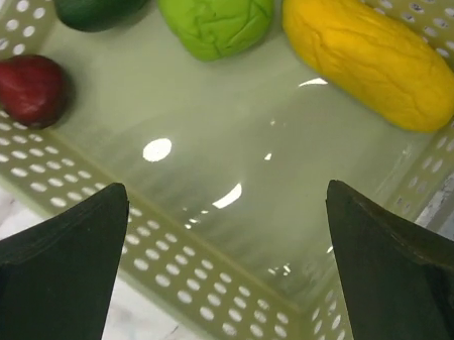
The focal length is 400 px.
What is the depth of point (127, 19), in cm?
28.3
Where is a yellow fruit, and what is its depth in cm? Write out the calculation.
Pixel: (365, 51)
Opposite edges: (345, 90), (392, 20)
Apparent size = √((392 - 345)² + (90 - 20)²) = 84 px
Real size ≈ 4.6 cm
Depth = focal length × real size / apparent size = 400 × 4.6 / 84 = 21.9 cm
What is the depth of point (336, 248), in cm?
13.4
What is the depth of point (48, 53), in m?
0.294
